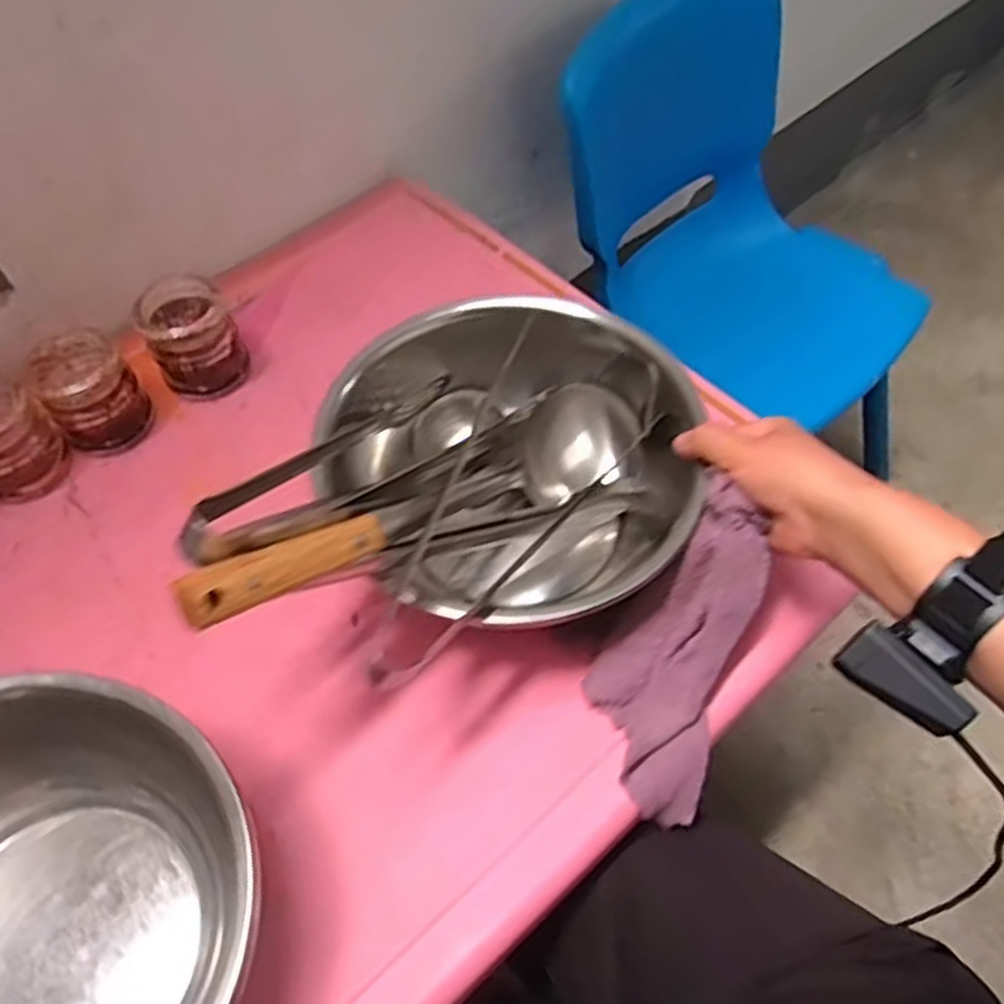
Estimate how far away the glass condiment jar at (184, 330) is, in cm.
66.7
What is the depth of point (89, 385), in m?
0.611
